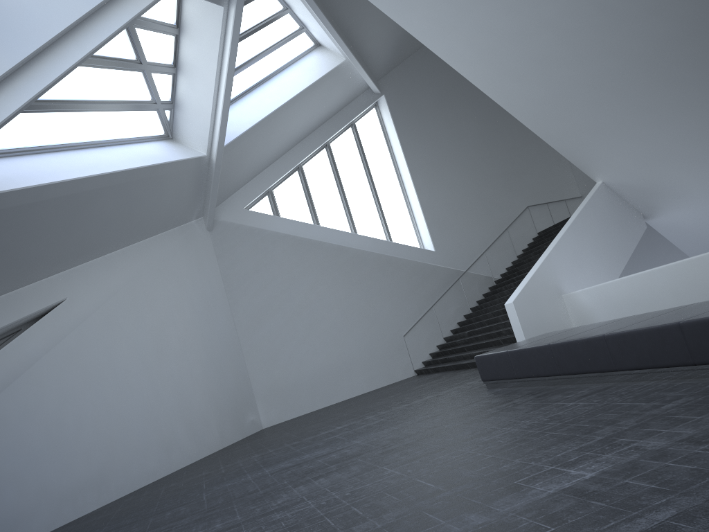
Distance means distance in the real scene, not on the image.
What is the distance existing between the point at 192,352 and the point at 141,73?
6.27 meters

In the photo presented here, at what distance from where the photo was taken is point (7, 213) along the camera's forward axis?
924 centimetres

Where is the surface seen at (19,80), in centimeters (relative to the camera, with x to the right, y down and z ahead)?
(-440, -243, 807)

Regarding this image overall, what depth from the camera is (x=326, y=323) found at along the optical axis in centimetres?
1807

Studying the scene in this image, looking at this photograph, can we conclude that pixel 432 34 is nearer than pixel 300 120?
Yes

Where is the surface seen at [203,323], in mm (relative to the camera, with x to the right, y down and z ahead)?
(-3719, 1428, 15165)

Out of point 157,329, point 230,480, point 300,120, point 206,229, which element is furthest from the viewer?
point 300,120

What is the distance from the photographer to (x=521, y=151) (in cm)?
2453

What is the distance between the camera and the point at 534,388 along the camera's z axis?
857 cm

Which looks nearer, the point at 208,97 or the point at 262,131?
the point at 208,97

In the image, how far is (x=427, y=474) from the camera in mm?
5384

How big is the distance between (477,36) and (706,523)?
1158cm

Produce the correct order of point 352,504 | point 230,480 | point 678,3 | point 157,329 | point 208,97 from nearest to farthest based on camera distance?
point 352,504
point 230,480
point 678,3
point 157,329
point 208,97

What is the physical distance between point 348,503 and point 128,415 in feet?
24.9

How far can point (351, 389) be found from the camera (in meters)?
17.9

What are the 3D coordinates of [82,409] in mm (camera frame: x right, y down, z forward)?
(-4635, 2450, 10472)

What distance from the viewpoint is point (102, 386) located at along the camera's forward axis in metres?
11.1

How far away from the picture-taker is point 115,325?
12012 millimetres

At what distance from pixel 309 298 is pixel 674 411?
44.7 ft

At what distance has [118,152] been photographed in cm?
1277

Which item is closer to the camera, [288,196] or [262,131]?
[262,131]

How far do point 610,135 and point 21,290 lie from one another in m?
12.7

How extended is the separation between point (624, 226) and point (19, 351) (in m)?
14.8
